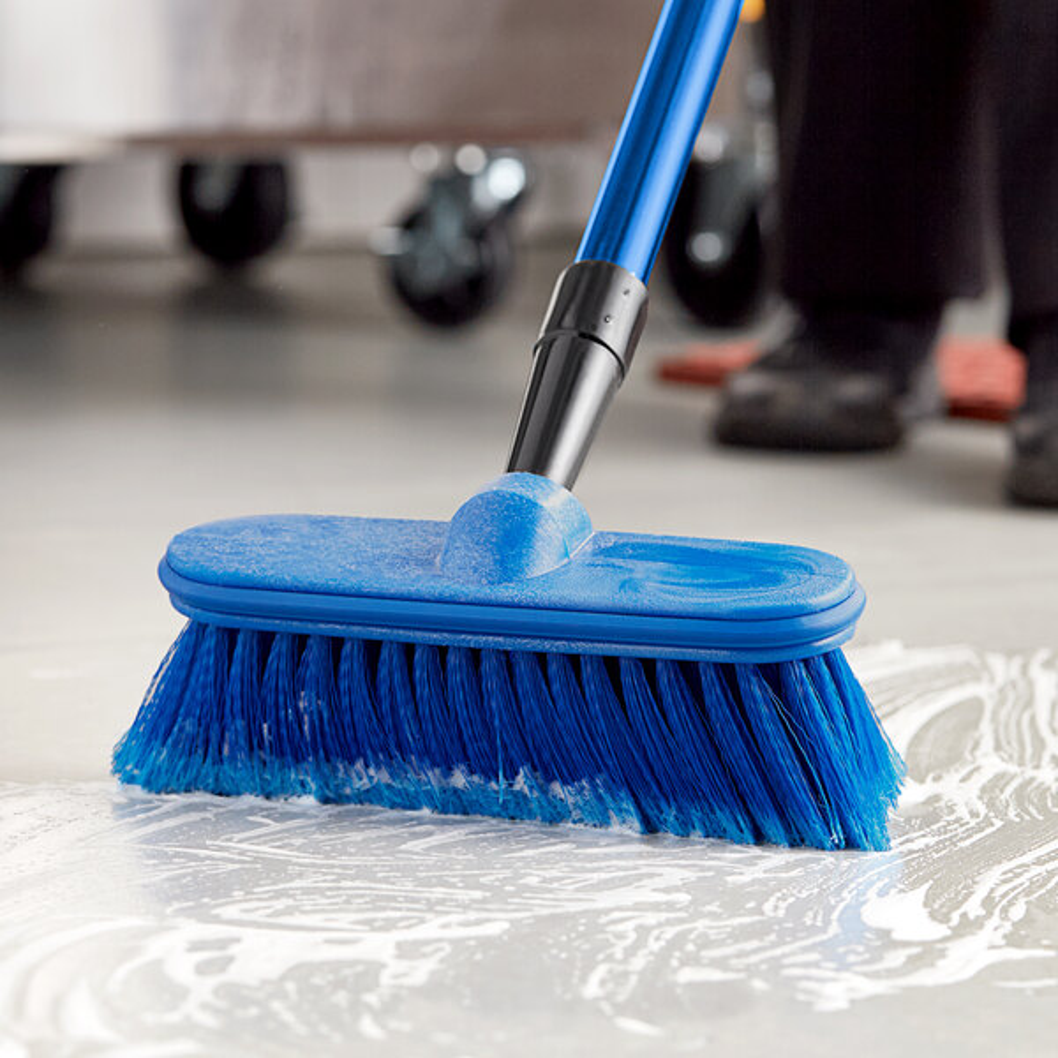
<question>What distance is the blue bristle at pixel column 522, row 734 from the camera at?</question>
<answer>103.9cm</answer>
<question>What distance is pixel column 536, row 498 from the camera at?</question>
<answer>104.2cm</answer>
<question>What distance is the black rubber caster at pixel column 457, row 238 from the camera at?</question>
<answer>201.6cm</answer>
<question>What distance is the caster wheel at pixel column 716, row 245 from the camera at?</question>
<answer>205.2cm</answer>
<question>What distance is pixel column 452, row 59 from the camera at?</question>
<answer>178.8cm</answer>
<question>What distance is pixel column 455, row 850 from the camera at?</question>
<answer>102.4cm</answer>
